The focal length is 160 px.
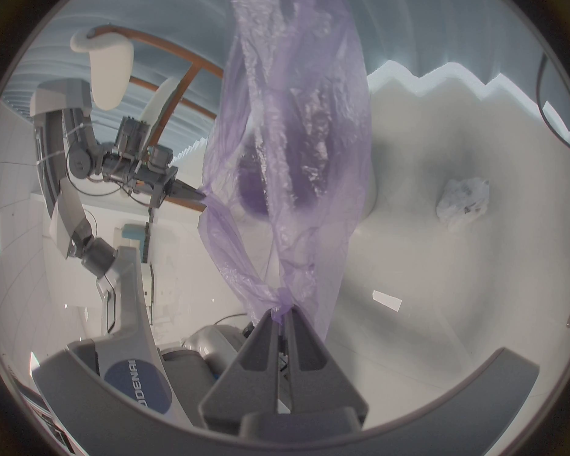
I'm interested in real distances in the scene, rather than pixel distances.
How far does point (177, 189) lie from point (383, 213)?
0.43 m

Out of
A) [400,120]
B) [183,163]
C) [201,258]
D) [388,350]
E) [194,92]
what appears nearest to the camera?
[388,350]

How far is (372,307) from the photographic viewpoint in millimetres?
303

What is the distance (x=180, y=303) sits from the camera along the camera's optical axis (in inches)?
41.84

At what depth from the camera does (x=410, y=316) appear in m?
0.25

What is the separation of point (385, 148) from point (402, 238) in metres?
0.23

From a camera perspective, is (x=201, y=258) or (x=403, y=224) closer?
(x=403, y=224)

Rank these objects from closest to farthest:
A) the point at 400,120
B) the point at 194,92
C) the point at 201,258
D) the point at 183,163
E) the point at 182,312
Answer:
the point at 400,120, the point at 194,92, the point at 201,258, the point at 182,312, the point at 183,163

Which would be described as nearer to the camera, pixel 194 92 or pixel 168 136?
pixel 194 92

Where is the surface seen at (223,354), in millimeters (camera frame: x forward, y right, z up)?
(254, -123, -252)

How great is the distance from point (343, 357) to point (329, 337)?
0.206 ft

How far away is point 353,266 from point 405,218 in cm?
15.9

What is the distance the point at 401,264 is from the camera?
28.4 cm

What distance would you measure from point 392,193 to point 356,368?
1.389 feet

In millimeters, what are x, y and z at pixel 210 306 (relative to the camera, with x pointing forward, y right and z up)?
(703, -372, -392)

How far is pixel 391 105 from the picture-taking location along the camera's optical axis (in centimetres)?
33.1

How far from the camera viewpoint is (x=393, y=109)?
327 mm

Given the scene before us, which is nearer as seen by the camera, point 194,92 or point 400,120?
point 400,120

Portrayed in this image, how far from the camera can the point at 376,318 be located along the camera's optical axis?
29.0 cm

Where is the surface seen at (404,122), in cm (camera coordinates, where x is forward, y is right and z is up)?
(30.7, 31.3, 27.5)

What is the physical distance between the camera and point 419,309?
24.2cm

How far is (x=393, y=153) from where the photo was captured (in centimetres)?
32.3

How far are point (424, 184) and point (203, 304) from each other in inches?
40.87
